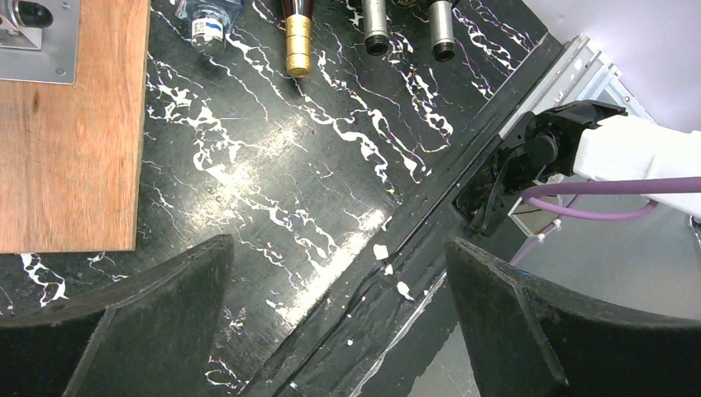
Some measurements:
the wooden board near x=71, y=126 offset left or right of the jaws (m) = left 0.28
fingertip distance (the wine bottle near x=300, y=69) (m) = 0.31
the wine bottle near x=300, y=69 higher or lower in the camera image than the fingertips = higher
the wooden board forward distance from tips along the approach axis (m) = 0.21
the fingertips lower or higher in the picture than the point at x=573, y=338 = higher
